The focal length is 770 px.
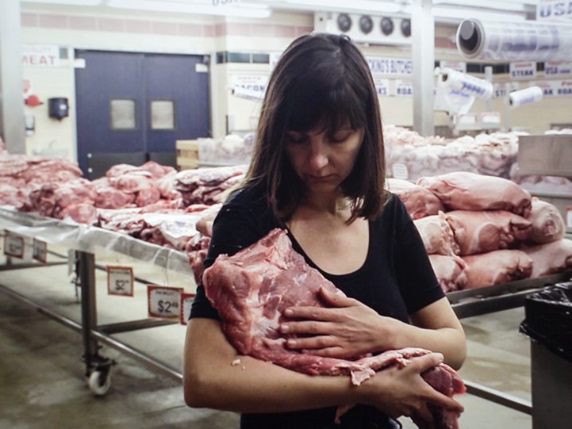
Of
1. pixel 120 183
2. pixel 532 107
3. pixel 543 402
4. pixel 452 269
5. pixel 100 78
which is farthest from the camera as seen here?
pixel 532 107

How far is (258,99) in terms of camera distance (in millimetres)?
7091

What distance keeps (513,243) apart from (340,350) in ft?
8.01

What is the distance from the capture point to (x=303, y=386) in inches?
49.1

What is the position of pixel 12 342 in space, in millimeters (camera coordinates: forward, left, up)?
(5609, 1981, -931)

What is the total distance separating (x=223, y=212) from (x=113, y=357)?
4.15m

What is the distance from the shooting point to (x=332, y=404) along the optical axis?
4.18ft

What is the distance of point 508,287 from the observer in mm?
3242

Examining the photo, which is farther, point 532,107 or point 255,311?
point 532,107

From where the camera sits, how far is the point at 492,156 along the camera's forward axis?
4780 mm

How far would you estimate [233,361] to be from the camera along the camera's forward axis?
4.15 feet

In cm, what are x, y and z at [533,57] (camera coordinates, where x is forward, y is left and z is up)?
(380, -124, 79)

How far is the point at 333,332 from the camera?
1.30 m

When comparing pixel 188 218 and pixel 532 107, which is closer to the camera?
pixel 188 218

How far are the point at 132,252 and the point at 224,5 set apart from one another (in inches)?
159

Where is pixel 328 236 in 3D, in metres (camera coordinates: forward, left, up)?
(1.44, -0.08, -0.04)

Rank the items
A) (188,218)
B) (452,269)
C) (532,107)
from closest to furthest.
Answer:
1. (452,269)
2. (188,218)
3. (532,107)

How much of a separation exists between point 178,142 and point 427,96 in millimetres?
3817

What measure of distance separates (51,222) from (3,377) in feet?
3.62

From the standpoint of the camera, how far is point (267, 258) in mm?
1344

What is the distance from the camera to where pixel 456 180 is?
3.60 meters

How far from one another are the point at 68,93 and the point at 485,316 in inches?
271

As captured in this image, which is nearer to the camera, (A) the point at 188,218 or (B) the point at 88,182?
(A) the point at 188,218
